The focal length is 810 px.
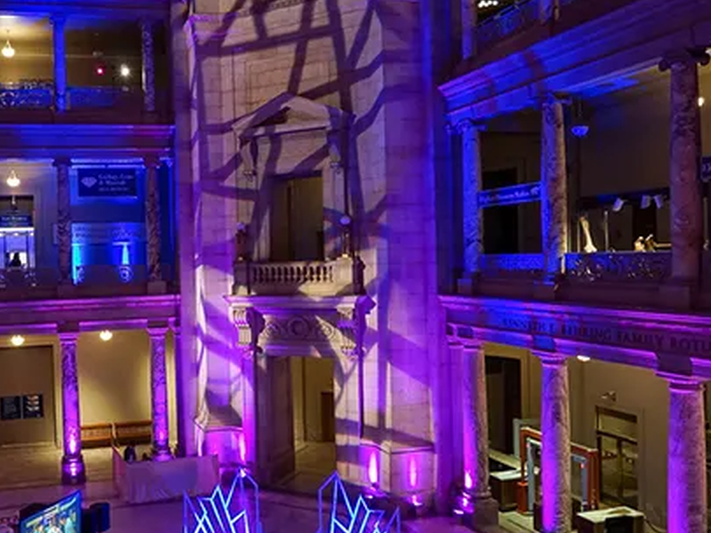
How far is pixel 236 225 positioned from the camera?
65.4 ft

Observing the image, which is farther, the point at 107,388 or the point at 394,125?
the point at 107,388

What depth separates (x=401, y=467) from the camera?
18.6 meters

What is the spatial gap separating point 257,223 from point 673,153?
9.56 m

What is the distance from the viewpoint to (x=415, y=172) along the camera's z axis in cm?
1874

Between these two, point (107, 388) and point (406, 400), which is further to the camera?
point (107, 388)

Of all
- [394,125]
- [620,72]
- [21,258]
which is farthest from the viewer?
[21,258]

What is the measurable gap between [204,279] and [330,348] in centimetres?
363

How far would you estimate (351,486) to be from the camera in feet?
62.3

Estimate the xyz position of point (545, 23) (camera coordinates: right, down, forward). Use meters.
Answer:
(3.30, -4.46, 15.94)

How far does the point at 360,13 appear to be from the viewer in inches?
735

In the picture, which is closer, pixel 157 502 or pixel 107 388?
pixel 157 502

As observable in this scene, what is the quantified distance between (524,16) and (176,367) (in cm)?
1237

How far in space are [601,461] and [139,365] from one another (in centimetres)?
1344

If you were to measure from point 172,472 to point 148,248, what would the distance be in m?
6.29

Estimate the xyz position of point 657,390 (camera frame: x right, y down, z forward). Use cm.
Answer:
(615, 264, 1882)

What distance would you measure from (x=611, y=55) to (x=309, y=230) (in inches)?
422

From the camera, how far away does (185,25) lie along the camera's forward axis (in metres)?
20.5

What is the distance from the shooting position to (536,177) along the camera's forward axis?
77.2 ft

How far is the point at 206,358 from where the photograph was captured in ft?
66.5

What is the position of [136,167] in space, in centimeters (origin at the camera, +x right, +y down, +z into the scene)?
(-628, -282, 2222)

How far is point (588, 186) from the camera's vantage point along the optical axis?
21063mm

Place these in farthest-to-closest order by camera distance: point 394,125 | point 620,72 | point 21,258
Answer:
point 21,258
point 394,125
point 620,72
